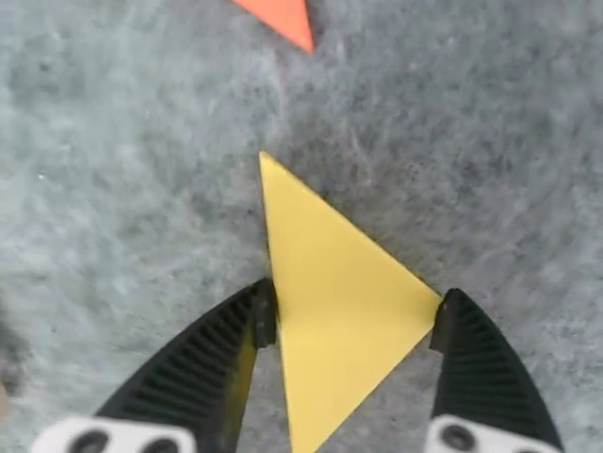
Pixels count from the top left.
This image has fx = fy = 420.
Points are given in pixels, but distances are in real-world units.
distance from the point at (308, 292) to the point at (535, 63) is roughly 8 centimetres
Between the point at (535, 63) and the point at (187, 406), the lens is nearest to the point at (187, 406).
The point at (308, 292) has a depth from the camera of 12 centimetres.
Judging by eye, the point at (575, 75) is 11 centimetres from the camera.
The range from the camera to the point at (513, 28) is 10 centimetres.
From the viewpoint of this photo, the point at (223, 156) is 11 centimetres away.
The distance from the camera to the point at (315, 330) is 12 centimetres.
